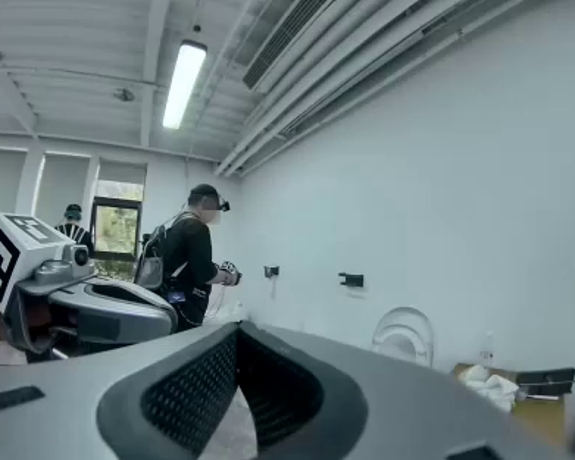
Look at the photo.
Q: Quick one: point (x=297, y=127) or the seat at (x=403, y=334), which is farther out from the camera?
A: point (x=297, y=127)
Q: how far is the seat at (x=403, y=334) from point (x=152, y=130) in real life
Round it.
A: 326 centimeters
Q: Checking: how far is point (x=187, y=41) from my camera right now? Round it.
A: 104 centimeters
Q: what depth is point (x=202, y=41) at
Round it.
A: 130 centimeters
Q: From the camera's point of view, how much farther is point (x=249, y=302) than point (x=309, y=243)? Round it.
A: 86 centimeters
Q: Camera-to-point (x=152, y=130) range? Round it.
A: 237 centimeters
Q: Tell me the distance from the camera to point (x=434, y=124). Round it.
A: 123 centimeters
